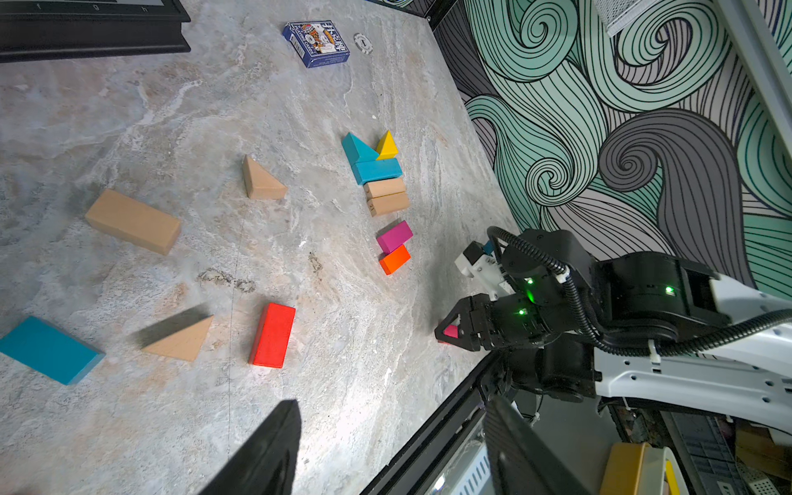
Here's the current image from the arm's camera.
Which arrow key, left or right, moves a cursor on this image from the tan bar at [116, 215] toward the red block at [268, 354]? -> right
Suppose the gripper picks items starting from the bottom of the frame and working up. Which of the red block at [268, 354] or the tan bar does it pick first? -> the red block
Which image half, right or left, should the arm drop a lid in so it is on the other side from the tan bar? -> right
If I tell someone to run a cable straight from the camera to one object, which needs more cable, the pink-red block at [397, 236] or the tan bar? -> the pink-red block
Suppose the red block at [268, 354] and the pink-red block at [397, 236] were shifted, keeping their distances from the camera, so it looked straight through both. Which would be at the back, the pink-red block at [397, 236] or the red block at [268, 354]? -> the pink-red block
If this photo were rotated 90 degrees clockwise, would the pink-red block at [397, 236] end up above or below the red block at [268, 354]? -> below
